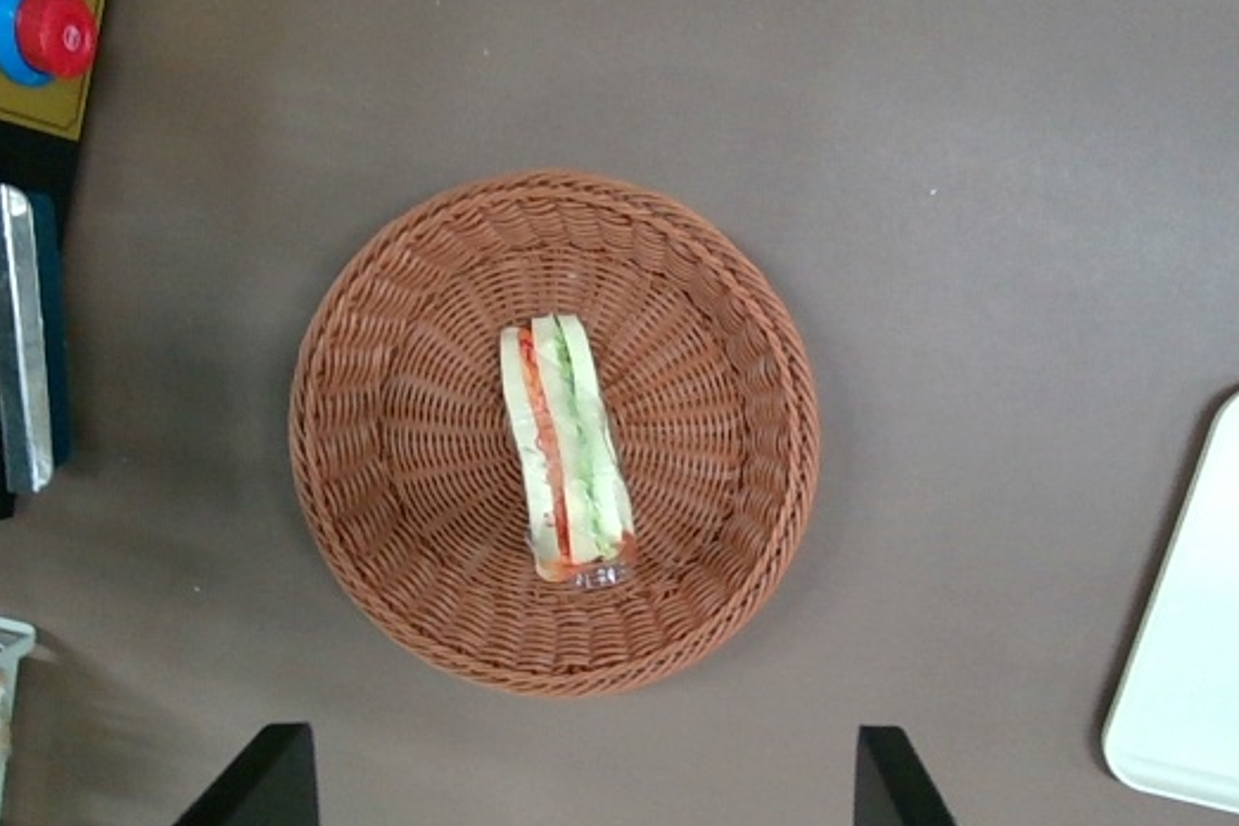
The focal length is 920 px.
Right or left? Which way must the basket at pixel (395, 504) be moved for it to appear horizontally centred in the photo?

right

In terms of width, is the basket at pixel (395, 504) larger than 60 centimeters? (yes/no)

no

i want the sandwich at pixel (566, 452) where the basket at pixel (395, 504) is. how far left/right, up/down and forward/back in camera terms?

left: 11.4 centimeters, down: 3.3 centimeters, forward: 9.2 centimeters

